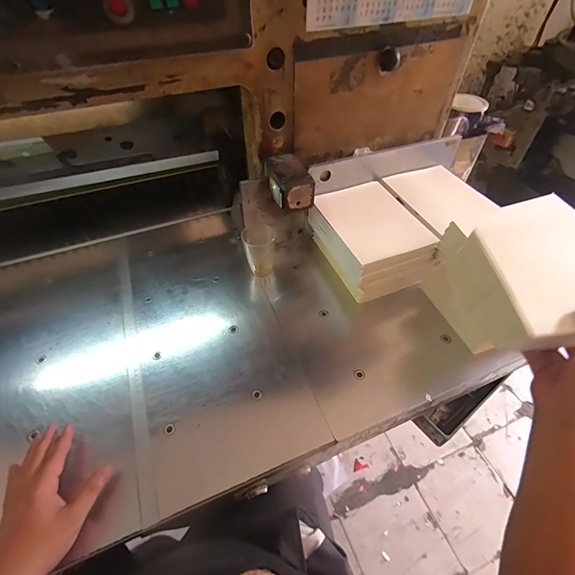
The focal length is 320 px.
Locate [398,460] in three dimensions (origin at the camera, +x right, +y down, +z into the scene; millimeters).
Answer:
(402, 626, 1147)

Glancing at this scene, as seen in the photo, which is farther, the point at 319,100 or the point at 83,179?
the point at 83,179

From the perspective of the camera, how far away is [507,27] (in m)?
1.730

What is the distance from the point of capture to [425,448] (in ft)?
3.825

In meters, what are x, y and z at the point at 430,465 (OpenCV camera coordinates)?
(0.510, 0.634, 1.135)

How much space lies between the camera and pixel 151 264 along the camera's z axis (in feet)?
2.638

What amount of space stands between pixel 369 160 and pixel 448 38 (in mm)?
232

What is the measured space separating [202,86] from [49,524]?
0.617 metres

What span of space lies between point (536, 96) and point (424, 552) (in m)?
1.711

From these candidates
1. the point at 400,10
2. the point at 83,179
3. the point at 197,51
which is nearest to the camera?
the point at 197,51

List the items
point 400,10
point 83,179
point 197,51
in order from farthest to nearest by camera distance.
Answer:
1. point 83,179
2. point 400,10
3. point 197,51

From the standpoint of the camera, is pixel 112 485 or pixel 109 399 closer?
pixel 112 485

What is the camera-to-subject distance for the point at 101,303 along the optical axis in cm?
64.3

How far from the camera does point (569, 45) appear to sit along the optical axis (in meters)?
1.317

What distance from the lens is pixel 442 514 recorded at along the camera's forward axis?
105.3 centimetres

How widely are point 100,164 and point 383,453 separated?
1.241m

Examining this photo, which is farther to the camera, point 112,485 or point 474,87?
point 474,87

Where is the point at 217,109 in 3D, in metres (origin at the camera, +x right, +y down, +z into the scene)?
(-0.131, -0.331, 0.591)

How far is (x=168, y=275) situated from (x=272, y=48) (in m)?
0.578

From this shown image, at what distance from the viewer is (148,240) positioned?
0.774 metres

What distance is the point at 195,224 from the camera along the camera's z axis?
838 mm

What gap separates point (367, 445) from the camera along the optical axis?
3.935 feet

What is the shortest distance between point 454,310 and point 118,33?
63.5cm
